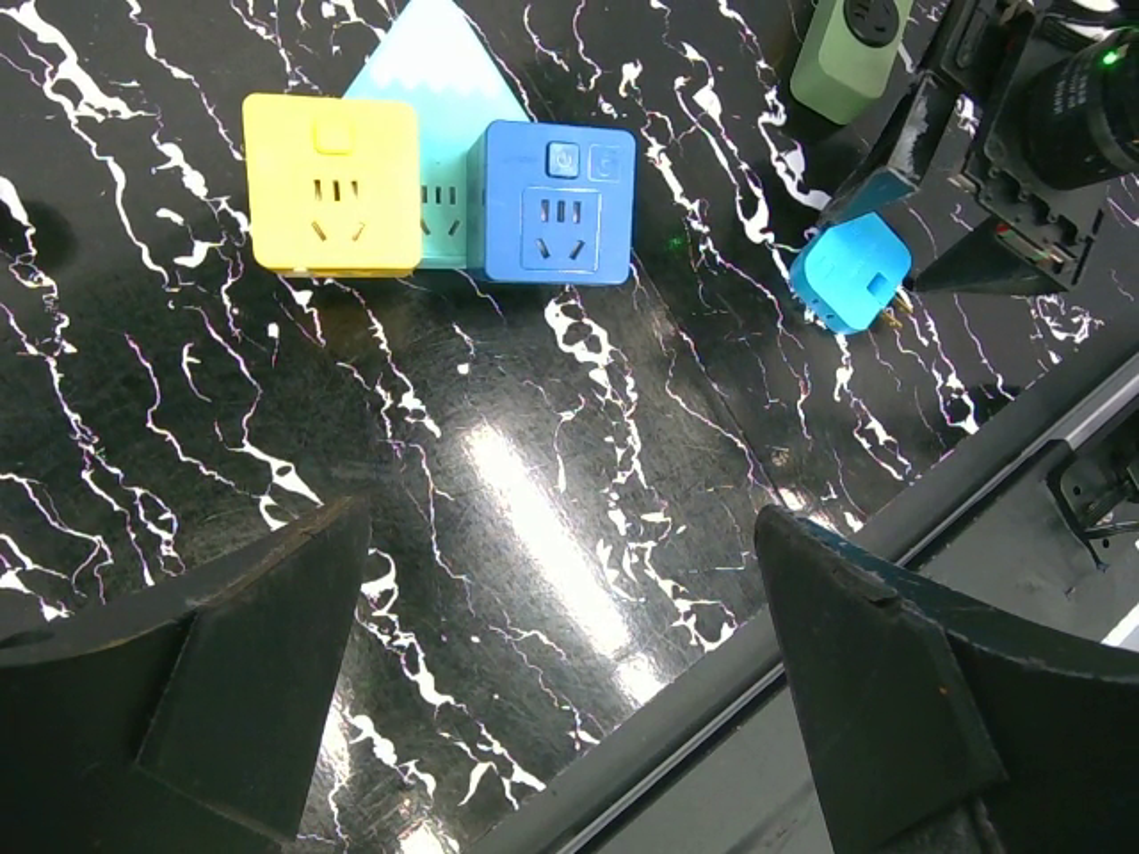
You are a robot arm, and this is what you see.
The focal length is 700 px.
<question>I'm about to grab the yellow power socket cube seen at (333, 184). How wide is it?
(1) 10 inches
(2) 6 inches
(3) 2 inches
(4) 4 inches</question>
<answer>3</answer>
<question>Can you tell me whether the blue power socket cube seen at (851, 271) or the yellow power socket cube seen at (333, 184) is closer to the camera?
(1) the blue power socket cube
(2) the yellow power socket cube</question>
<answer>2</answer>
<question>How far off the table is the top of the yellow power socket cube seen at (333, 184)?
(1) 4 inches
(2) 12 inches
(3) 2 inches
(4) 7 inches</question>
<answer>1</answer>
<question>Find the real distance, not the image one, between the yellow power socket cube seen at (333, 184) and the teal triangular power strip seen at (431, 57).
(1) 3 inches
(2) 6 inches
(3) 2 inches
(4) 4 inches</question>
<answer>4</answer>
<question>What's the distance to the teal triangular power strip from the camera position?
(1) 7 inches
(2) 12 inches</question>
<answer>2</answer>
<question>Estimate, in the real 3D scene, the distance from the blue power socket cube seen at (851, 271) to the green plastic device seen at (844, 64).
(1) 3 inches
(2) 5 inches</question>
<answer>2</answer>
